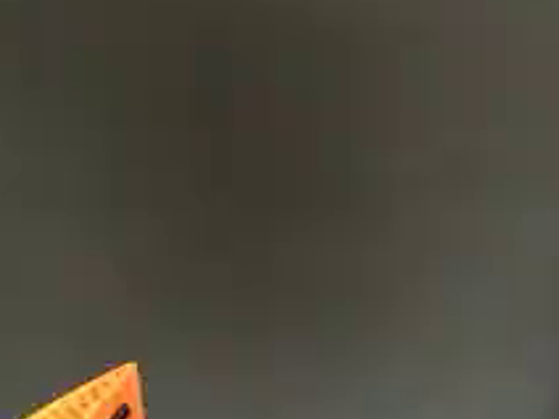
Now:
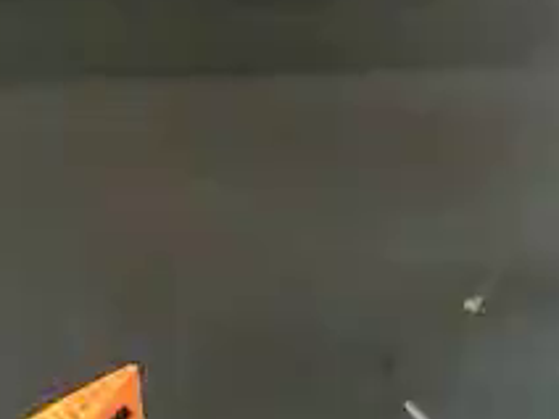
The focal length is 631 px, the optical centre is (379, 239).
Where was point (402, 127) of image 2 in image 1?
out of view
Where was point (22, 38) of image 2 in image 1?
out of view
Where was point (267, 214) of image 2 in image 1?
out of view
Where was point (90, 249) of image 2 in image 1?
out of view
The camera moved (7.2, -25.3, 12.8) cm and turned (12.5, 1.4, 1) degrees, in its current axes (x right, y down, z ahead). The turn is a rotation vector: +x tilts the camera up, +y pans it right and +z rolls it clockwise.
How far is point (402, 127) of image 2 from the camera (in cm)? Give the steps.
In image 1: out of view, so can't triangulate
Depth by eye ≈ 19.5 cm
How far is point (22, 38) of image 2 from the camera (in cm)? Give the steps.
In image 1: out of view, so can't triangulate
Depth by eye ≈ 16.6 cm
